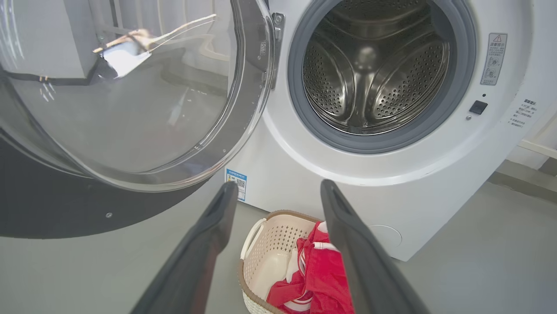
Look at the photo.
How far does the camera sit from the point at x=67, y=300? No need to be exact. 43 centimetres
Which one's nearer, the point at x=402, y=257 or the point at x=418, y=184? the point at x=418, y=184
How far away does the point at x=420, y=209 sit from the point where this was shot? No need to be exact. 50 centimetres
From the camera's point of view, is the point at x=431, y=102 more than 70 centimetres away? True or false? false
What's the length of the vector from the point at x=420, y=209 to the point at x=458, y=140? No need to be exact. 19 centimetres
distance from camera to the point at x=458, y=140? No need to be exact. 41 centimetres
